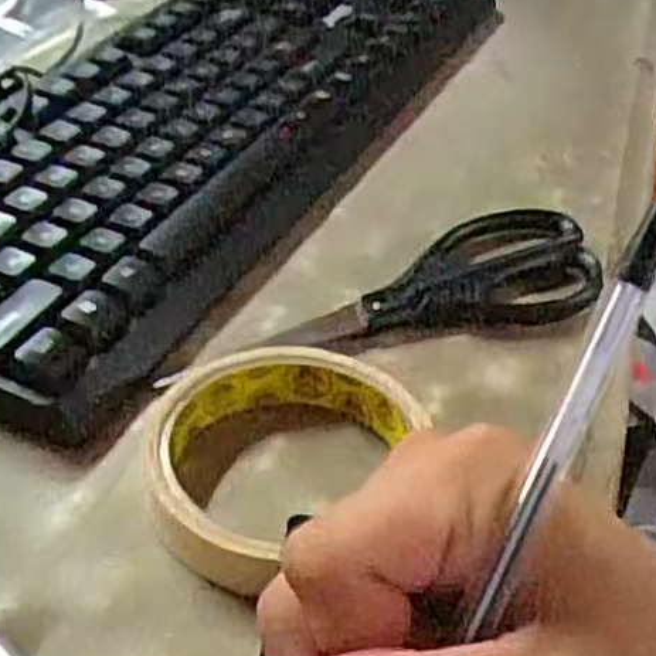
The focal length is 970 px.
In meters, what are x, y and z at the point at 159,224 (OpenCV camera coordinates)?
(-0.065, -0.040, 0.380)

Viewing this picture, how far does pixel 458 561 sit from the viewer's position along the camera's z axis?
0.582 ft

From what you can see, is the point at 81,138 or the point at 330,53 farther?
the point at 330,53

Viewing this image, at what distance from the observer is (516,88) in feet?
1.857

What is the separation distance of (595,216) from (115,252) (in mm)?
228

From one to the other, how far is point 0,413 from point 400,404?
130 millimetres

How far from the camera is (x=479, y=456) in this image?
0.183 m

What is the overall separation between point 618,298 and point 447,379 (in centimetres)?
18.0

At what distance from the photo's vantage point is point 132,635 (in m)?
0.263

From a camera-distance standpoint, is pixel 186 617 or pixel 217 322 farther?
pixel 217 322

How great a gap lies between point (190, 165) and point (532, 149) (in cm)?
18.9

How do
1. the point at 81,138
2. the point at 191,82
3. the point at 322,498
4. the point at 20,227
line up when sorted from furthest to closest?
the point at 191,82, the point at 81,138, the point at 20,227, the point at 322,498

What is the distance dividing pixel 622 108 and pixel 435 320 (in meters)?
0.245

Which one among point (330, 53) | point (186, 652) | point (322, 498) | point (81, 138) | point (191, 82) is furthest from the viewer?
point (330, 53)

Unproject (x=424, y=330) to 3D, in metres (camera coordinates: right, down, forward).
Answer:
(0.037, 0.001, 0.376)

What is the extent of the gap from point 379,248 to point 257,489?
0.153m

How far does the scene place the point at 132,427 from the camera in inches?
12.78

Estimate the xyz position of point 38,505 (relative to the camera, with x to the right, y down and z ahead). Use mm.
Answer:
(-89, 55, 299)

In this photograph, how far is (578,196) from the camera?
473mm

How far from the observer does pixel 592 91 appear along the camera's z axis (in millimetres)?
575

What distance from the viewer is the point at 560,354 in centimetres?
36.9

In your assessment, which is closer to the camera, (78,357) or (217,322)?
(78,357)

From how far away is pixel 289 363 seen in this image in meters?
0.330
